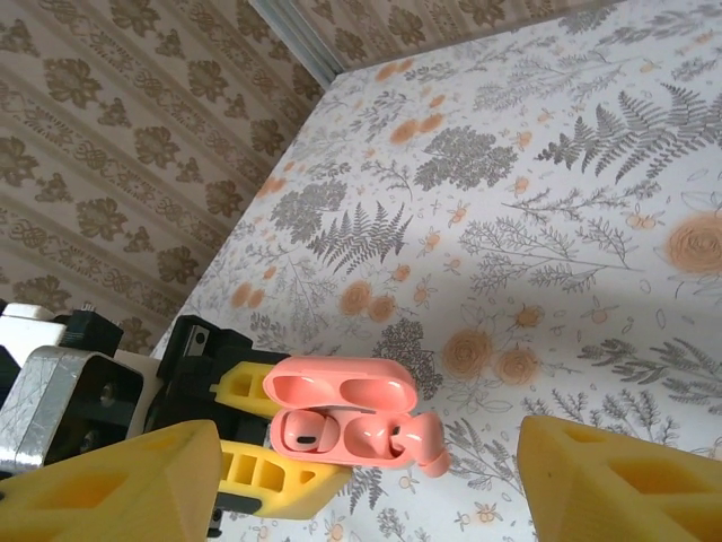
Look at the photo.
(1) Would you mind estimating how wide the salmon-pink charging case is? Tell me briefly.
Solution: The salmon-pink charging case has a width of 0.051 metres.
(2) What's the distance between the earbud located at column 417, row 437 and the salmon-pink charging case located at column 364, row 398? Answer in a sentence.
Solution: The estimated distance from the salmon-pink charging case located at column 364, row 398 to the earbud located at column 417, row 437 is 0.027 metres.
